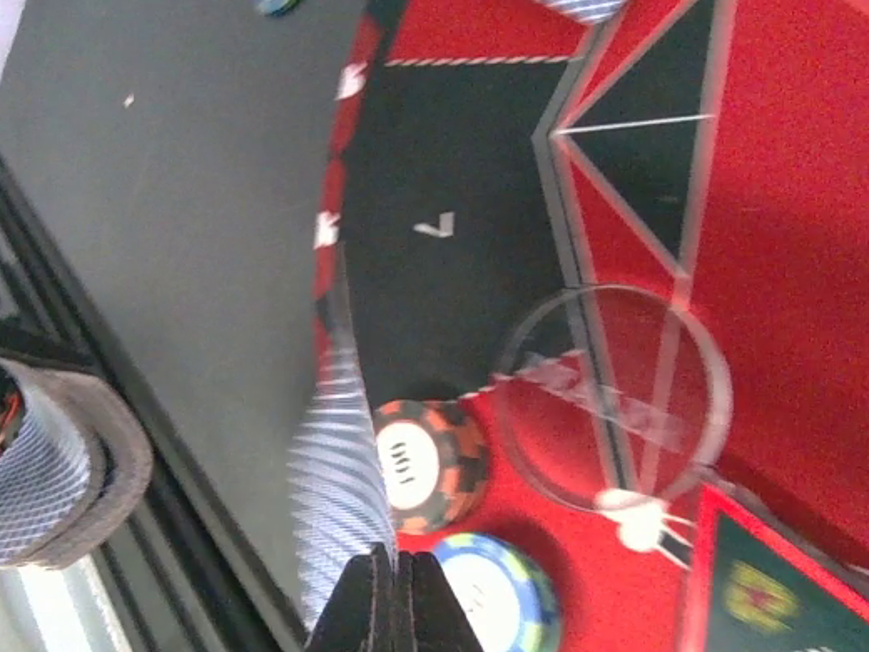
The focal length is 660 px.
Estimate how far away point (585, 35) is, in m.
0.19
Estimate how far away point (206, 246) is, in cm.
31.8
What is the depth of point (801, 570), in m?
0.13
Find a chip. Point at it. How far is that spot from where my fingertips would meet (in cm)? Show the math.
Where the fingertips would meet: at (391, 587), depth ≈ 9.6 cm
Chip: at (430, 442), depth ≈ 19.6 cm
Ahead = object depth − fingertip depth = 19.6 − 9.6 = 10.0 cm
Right of the fingertips ≈ 1.4 cm
Down from the fingertips ≈ -0.9 cm
Straight-line distance = √(ahead² + right² + down²) = √(10.0² + 1.4² + (-0.9)²) = 10.1 cm
